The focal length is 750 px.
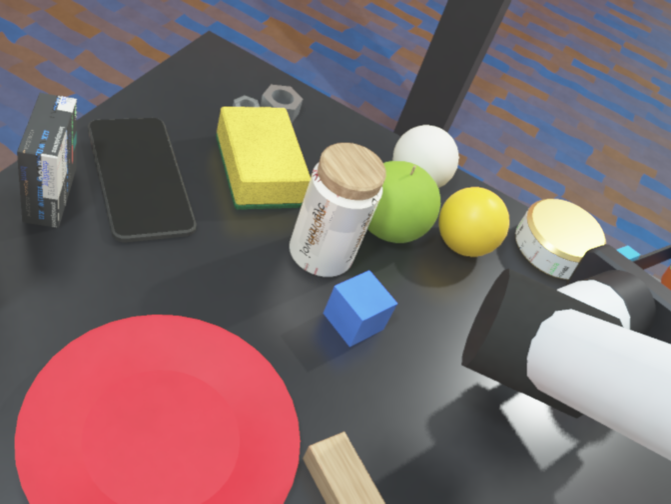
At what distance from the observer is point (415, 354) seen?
0.65 m

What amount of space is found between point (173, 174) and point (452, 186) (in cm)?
29.9

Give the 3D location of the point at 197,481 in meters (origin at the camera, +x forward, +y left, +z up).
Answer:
(0.520, 0.097, -0.160)

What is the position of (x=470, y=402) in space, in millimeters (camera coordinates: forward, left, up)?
(630, -113, -126)

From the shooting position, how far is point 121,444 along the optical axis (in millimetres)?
522

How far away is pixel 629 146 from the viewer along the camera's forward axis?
103.14 inches

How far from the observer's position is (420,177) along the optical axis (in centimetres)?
68.9

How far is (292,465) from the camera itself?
53.2cm

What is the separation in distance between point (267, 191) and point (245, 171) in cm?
2.8

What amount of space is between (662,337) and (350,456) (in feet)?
0.82

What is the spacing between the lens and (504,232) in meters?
0.71

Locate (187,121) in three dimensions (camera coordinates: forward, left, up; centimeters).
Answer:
(76.5, 15.3, 13.4)

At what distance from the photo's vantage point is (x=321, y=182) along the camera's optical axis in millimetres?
609

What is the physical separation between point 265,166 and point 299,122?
0.14 meters

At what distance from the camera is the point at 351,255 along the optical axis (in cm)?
66.2

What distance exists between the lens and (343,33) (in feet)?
8.60

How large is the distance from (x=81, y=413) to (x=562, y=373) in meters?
0.33
